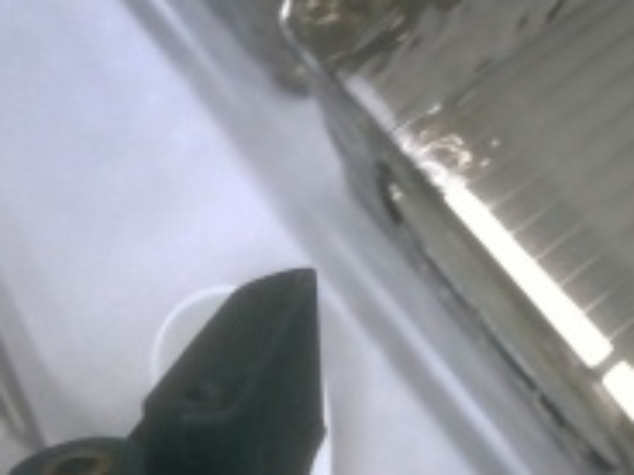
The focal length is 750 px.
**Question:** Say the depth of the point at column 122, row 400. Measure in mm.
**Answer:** 221

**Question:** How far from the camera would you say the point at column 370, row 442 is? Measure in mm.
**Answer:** 202

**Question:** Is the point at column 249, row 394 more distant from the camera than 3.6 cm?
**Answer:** yes

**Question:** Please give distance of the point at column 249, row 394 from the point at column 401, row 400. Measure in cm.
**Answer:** 13.8

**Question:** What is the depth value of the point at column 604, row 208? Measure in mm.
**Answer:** 211

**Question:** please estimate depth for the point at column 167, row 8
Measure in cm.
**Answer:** 27.0

